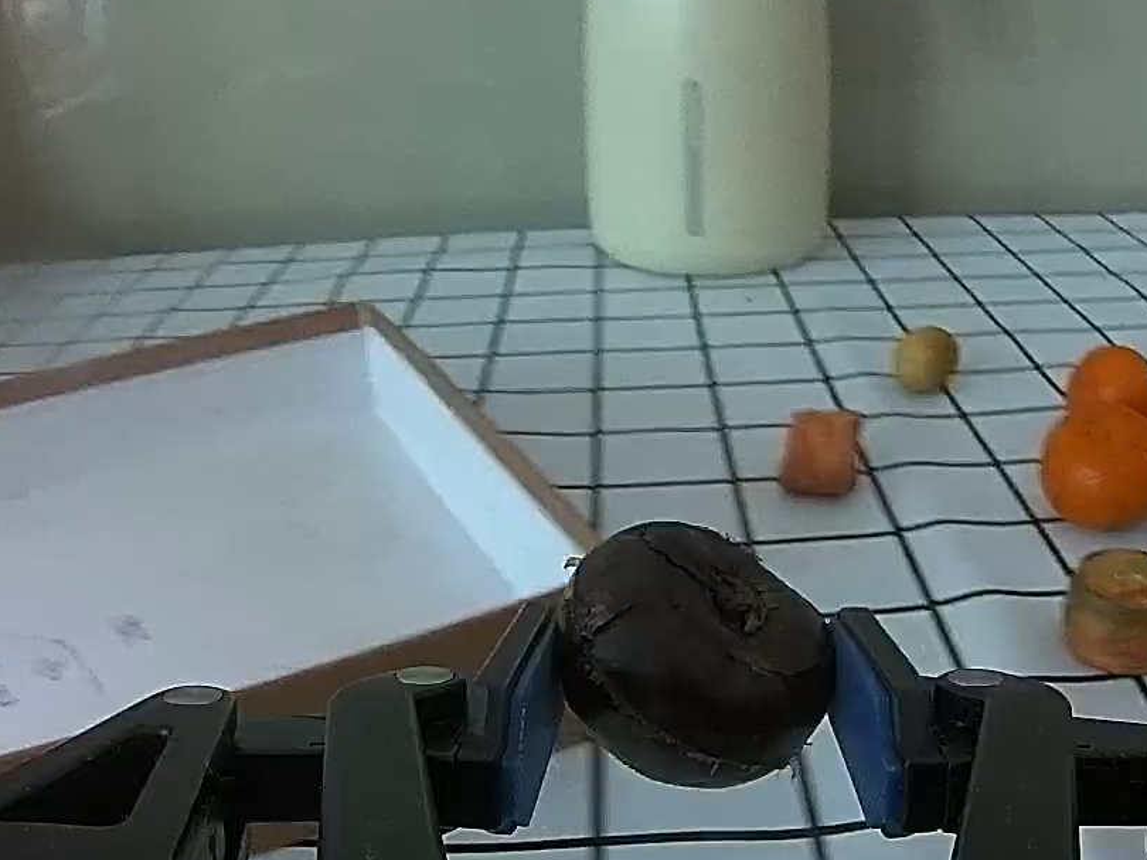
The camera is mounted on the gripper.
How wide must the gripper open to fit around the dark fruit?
around 3.8 centimetres
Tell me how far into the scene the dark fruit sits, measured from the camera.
around 12.7 centimetres
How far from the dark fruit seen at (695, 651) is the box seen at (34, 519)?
around 30.1 centimetres
